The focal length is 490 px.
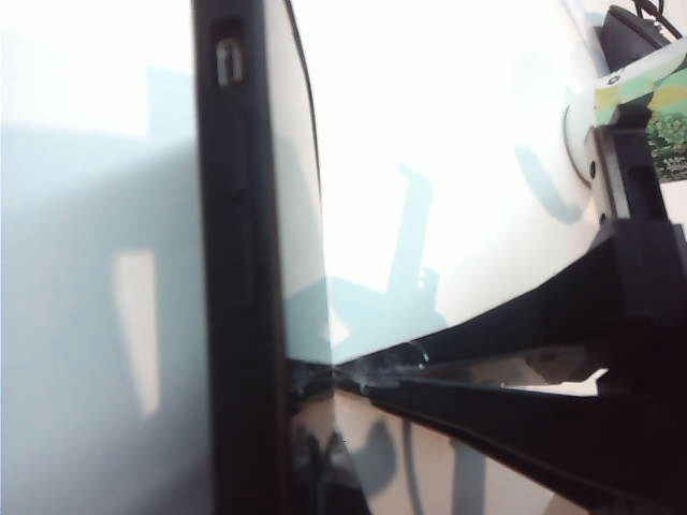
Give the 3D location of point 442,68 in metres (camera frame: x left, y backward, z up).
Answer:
(-0.038, -0.208, 0.081)

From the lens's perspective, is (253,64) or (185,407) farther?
(185,407)

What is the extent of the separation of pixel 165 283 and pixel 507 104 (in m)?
0.192

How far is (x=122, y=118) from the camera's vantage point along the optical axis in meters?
0.115

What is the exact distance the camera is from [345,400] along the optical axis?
0.482 feet

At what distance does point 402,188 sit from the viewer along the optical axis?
18.0 cm

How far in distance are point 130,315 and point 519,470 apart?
111 millimetres

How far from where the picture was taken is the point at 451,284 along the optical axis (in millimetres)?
192

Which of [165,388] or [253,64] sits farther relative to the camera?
[165,388]

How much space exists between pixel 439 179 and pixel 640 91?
0.129 m

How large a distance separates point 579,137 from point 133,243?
0.243 metres

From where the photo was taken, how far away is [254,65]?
6.0 cm

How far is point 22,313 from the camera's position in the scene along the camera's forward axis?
0.097 metres

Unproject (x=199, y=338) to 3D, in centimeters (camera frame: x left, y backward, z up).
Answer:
(3.8, -12.0, -2.0)

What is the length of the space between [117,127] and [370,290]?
8.8cm

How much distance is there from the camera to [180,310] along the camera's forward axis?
0.389ft

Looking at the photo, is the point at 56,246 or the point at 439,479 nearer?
the point at 56,246

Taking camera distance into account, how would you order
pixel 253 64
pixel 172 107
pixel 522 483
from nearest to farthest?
pixel 253 64, pixel 172 107, pixel 522 483

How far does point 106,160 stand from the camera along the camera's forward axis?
0.112 meters

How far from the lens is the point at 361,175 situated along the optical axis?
0.166 m

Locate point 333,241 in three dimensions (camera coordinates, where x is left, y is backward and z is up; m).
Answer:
(0.006, -0.154, 0.005)

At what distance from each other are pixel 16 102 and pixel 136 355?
5.9cm

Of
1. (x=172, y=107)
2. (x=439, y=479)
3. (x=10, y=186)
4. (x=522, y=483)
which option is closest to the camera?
(x=10, y=186)
